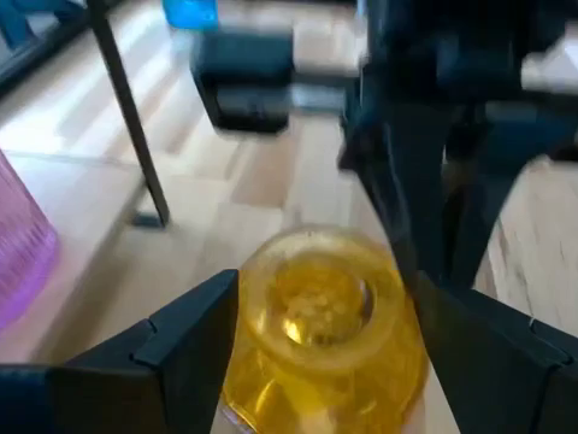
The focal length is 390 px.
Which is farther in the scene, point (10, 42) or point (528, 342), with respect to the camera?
point (10, 42)

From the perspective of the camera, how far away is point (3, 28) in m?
0.446

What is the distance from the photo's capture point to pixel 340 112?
0.494ft

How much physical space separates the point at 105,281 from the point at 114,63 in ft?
0.401

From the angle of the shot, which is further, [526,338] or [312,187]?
[312,187]

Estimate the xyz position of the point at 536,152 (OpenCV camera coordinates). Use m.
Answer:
(0.082, -0.021, 0.127)

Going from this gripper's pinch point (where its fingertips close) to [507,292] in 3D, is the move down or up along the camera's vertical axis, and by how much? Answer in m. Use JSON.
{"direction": "down", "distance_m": 0.023}

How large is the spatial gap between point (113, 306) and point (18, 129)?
0.212 metres

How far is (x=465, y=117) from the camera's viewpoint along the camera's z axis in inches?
5.35

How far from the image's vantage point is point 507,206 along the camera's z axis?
0.266m

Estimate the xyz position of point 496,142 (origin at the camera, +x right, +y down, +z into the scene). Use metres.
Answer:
(0.068, -0.024, 0.126)

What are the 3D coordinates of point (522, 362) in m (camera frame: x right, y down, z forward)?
(0.039, 0.024, 0.063)

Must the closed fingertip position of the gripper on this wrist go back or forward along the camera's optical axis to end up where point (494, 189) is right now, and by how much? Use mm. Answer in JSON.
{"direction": "forward", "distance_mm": 21}

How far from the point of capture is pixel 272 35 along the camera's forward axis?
0.416 ft

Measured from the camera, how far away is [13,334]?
159 millimetres

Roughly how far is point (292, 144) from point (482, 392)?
261 mm

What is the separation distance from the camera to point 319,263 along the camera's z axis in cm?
11.4

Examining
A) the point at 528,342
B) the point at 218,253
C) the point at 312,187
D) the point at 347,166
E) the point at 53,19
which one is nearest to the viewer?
the point at 528,342

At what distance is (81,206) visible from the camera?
0.206 metres

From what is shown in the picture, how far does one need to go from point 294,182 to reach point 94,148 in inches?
6.47

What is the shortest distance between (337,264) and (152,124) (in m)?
0.273

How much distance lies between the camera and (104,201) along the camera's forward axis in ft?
0.685

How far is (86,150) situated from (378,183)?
252mm

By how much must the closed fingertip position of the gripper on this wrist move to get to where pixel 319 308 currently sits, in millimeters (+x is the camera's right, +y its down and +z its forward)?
(-4, 6, 0)

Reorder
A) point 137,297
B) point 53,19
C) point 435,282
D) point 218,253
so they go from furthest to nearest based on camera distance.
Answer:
point 53,19, point 218,253, point 137,297, point 435,282

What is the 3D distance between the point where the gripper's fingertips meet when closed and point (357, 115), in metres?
0.062

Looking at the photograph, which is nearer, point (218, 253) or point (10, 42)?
point (218, 253)
